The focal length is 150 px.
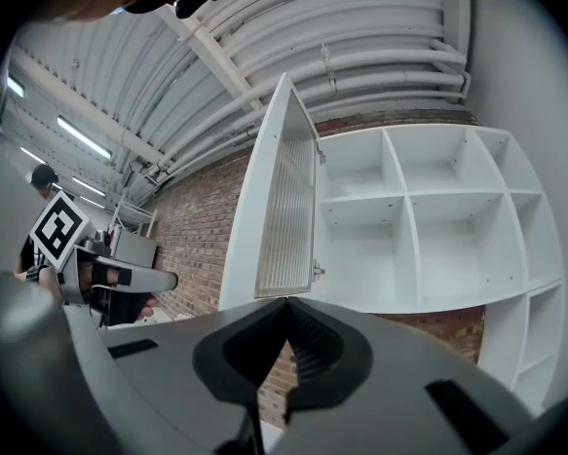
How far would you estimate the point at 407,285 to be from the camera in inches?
12.43

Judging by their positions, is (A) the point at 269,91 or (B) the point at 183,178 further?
(B) the point at 183,178

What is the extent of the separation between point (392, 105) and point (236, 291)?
1.470m

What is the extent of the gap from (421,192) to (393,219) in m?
0.163

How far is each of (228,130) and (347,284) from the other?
1.508 metres

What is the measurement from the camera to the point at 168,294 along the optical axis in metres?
1.221

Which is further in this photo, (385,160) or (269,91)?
(269,91)

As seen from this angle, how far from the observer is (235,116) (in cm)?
115.3

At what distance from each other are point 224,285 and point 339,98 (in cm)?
131.5

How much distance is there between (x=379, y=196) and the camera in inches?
14.46

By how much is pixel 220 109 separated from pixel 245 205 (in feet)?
4.465

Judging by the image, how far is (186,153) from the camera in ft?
4.950

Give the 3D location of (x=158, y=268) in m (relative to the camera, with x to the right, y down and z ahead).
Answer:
(-1.554, 0.502, 1.482)

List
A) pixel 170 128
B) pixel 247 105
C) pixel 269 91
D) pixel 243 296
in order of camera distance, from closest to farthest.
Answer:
pixel 243 296 < pixel 269 91 < pixel 247 105 < pixel 170 128

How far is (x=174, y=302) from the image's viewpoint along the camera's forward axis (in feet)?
3.705

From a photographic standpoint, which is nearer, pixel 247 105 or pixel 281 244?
pixel 281 244

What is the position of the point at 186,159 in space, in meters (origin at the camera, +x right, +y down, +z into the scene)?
(-1.195, -0.829, 1.531)

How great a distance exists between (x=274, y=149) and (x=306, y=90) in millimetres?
1050

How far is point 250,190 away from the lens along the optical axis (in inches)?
7.41

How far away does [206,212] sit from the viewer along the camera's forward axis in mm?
1309

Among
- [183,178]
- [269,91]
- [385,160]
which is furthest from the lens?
[183,178]

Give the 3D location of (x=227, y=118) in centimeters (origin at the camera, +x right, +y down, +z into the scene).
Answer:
(-53.3, -101.1, 114.4)

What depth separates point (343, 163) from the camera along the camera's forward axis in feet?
2.120
